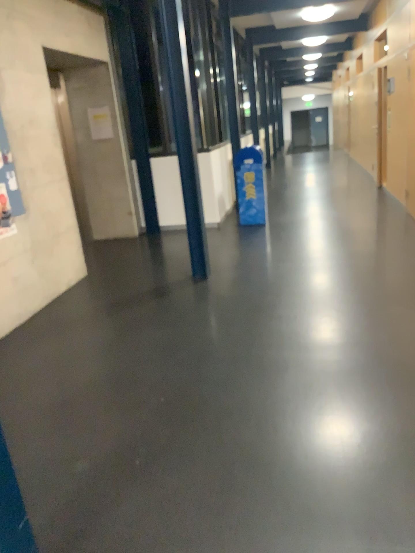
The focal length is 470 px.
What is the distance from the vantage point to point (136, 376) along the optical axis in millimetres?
2891

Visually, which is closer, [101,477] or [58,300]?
[101,477]

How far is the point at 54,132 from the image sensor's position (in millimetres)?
4660

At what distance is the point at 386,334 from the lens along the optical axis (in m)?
3.03

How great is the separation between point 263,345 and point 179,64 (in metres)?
2.57

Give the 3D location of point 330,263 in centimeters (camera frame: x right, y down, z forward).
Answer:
(120, -7, 449)

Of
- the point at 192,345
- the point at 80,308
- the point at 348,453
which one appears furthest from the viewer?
the point at 80,308

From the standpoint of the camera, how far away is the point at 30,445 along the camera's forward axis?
7.68ft

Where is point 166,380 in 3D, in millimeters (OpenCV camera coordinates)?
(-241, 661, 2807)

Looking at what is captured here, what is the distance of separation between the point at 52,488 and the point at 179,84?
3.34 m

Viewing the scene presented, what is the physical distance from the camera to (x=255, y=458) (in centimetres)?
207

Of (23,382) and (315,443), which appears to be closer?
(315,443)

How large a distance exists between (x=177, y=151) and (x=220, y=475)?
3035 mm

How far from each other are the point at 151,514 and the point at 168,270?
3194 mm

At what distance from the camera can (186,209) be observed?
4367 mm

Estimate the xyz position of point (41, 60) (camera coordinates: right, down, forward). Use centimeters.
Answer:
(-156, -197, 438)

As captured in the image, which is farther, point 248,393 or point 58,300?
point 58,300

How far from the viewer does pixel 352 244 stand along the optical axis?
4965 mm

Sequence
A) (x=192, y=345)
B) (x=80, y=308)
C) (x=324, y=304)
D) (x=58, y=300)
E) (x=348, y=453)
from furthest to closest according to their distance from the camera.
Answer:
(x=58, y=300) → (x=80, y=308) → (x=324, y=304) → (x=192, y=345) → (x=348, y=453)

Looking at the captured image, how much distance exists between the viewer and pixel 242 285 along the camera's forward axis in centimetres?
424

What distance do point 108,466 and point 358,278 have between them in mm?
2742

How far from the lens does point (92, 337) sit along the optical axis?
3518mm

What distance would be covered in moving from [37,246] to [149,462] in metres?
2.65
